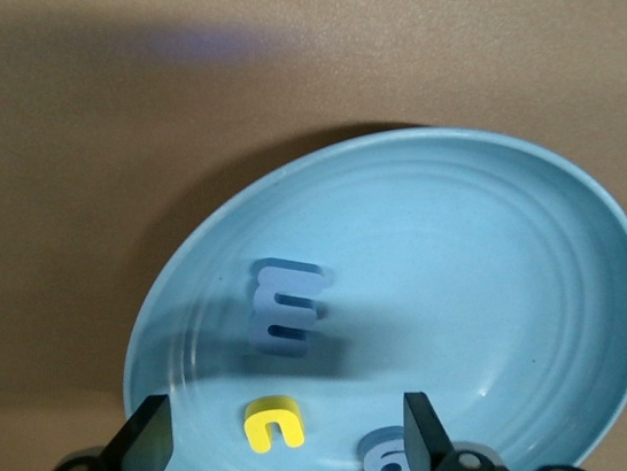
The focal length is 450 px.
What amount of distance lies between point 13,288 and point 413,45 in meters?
0.159

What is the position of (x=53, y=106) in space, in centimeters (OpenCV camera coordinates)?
(-7.9, -3.9, 13.5)

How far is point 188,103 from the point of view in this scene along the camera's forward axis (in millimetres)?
139

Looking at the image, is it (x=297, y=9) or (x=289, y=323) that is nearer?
(x=297, y=9)

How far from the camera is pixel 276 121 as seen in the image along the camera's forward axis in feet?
0.475

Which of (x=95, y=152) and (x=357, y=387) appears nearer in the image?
(x=95, y=152)

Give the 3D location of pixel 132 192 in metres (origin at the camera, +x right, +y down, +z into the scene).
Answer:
(-0.060, -0.014, 0.148)

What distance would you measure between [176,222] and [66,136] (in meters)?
0.043

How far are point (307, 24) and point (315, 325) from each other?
0.106 m

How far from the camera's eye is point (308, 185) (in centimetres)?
14.6

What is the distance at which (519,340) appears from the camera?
7.48 inches

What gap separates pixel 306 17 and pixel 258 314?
9.9 cm

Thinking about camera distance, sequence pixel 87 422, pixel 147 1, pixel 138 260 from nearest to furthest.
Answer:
1. pixel 147 1
2. pixel 138 260
3. pixel 87 422

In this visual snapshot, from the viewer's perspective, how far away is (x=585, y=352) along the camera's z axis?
188 mm

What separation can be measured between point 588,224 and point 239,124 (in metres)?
0.126

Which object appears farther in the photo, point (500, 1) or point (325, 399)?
point (325, 399)

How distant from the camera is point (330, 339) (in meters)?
0.177

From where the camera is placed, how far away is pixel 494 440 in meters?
0.207

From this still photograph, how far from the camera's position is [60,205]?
146 mm

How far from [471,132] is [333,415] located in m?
0.132

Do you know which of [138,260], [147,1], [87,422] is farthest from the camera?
[87,422]

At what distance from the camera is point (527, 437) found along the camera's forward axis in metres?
0.204

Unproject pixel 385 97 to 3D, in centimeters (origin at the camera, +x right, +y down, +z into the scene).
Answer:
(2.4, -4.6, 14.7)
